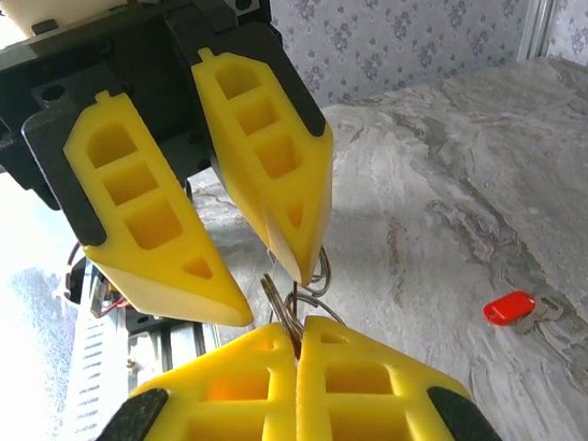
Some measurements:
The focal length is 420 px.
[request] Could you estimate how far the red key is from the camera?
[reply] 36.2 cm
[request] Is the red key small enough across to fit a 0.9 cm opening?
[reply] No
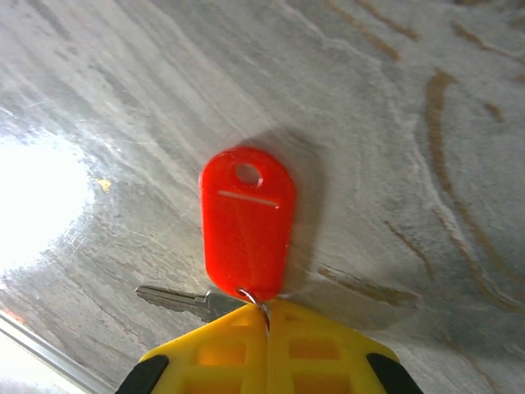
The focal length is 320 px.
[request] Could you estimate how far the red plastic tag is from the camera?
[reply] 7.0 cm
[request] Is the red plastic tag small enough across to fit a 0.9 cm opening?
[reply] No
